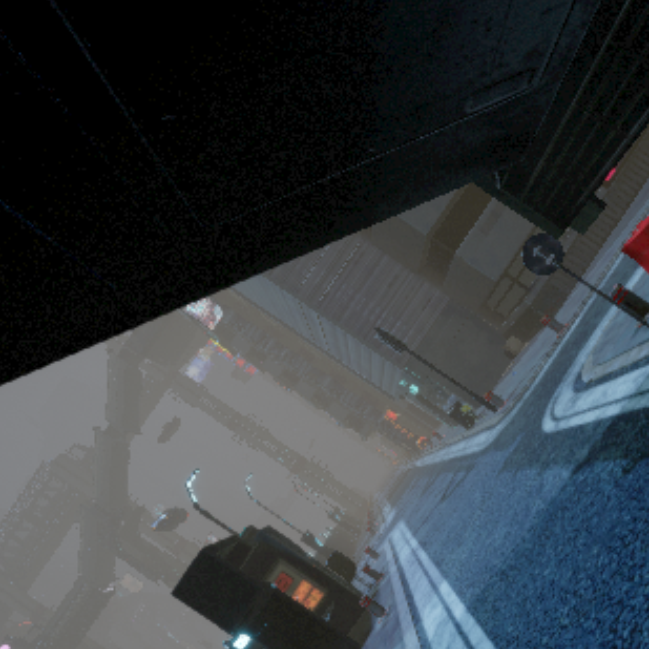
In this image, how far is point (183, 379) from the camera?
7940 centimetres

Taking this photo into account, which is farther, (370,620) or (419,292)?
(419,292)

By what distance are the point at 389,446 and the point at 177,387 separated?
83.5 ft

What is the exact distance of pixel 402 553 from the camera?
1725 centimetres

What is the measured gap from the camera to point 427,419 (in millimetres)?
44919

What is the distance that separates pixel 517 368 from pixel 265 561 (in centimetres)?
942

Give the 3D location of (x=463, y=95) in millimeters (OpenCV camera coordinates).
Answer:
(824, -1282, 4219)

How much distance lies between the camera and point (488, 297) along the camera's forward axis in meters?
23.1

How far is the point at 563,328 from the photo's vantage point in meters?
15.9

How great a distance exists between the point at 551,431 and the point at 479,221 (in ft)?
39.3

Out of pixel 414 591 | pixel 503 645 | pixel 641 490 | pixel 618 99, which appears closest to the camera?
pixel 618 99

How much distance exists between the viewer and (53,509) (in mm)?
78473

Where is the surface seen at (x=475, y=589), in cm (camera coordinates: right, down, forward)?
(186, 325, 770)

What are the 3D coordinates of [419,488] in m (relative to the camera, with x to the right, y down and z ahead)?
(3.85, 6.68, 26.31)

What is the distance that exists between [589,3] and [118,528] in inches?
2471

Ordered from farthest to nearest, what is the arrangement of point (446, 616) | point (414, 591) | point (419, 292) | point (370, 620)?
point (419, 292)
point (370, 620)
point (414, 591)
point (446, 616)

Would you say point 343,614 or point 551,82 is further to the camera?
point 343,614

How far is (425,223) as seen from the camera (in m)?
20.9

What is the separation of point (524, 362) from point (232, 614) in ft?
37.4

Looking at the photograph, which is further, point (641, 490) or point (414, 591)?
point (414, 591)

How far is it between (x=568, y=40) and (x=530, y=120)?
2.74 ft

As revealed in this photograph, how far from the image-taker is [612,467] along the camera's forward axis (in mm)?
6093

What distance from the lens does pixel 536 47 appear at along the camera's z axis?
4.06 m
